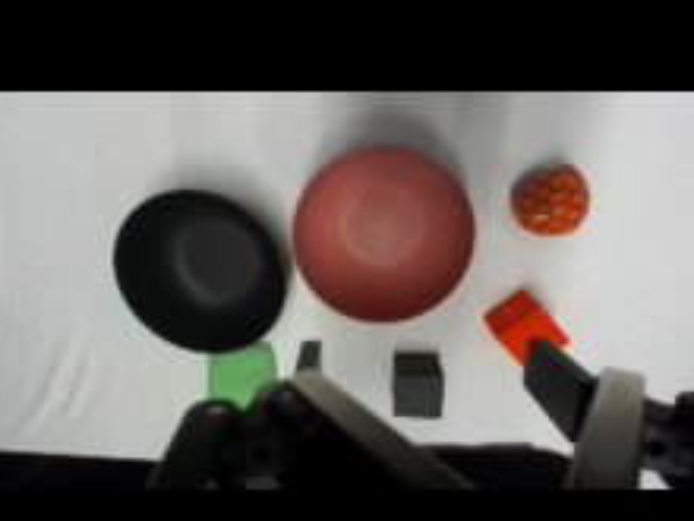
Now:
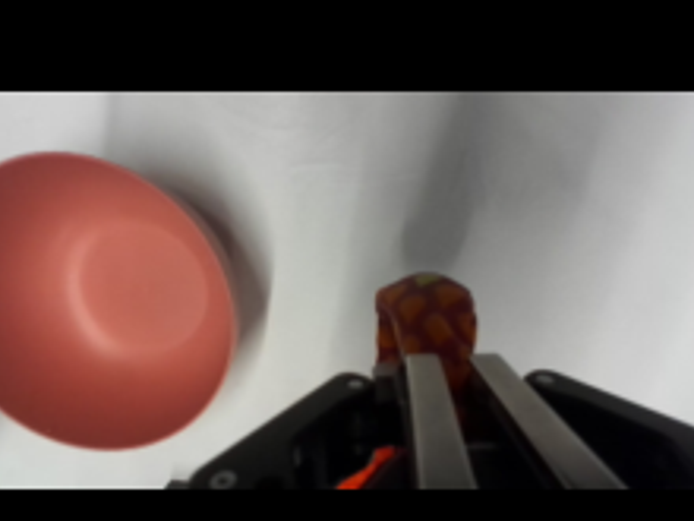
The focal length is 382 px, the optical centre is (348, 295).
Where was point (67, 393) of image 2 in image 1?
[348, 294]
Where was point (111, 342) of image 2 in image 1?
[359, 263]
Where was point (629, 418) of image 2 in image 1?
on the gripper
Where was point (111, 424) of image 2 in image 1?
[380, 308]
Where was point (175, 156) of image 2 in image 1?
[404, 136]
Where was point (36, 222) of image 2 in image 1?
[326, 190]
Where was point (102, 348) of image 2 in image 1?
[354, 267]
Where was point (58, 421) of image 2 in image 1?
[352, 309]
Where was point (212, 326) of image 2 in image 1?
[428, 244]
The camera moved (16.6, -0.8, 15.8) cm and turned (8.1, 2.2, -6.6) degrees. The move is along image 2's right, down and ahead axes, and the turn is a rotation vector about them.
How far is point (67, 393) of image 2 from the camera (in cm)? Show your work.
Match in image 1: (348, 294)
Lens distortion: small
Without the rotation = (348, 294) rotated by (-8.1, -2.2, 6.6) degrees = (330, 347)
Shift in x = 330 - 67 = 263 px
Pixels from centre = 330 - 348 = -18 px
Depth = (focal length × move right - pixels from centre × move ahead) / shift = (382 × 16.6 - (-18) × 15.8) / 263 = (6341.2 - (-284.4)) / 263 = 6625.6 / 263 = 25.2 cm
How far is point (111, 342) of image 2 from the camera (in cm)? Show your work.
Match in image 1: (359, 263)
Lens distortion: small
Without the rotation = (359, 263) rotated by (-8.1, -2.2, 6.6) degrees = (345, 318)
Shift in x = 345 - 111 = 234 px
Pixels from centre = 345 - 348 = -3 px
Depth = (focal length × move right - pixels from centre × move ahead) / shift = (382 × 16.6 - (-3) × 15.8) / 234 = (6341.2 - (-47.4)) / 234 = 6388.6 / 234 = 27.3 cm
